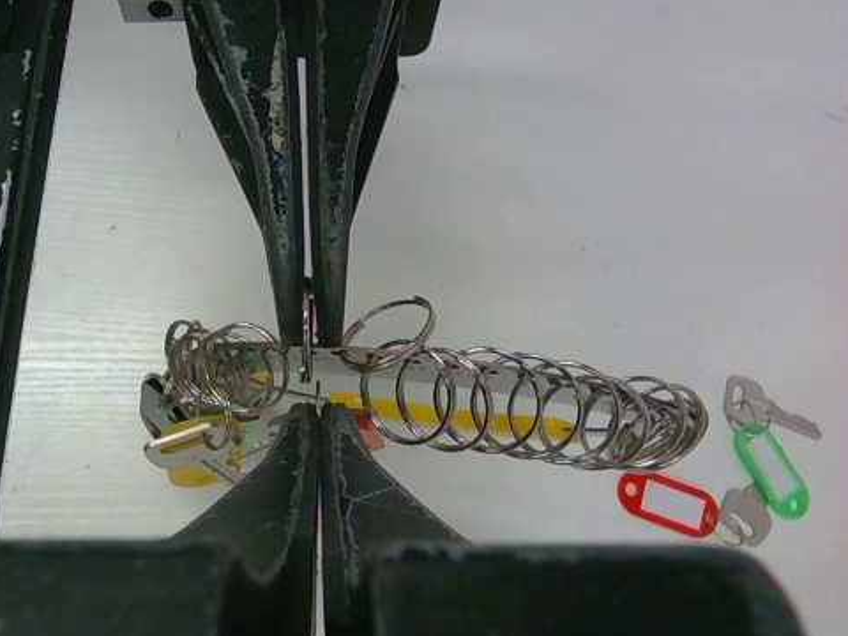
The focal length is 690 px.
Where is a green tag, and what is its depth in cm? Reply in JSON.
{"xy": [764, 458], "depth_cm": 32.7}
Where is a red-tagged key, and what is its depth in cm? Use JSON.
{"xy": [658, 499], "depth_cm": 31.4}
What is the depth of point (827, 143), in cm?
40.0
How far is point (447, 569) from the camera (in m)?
0.034
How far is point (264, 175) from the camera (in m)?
0.129
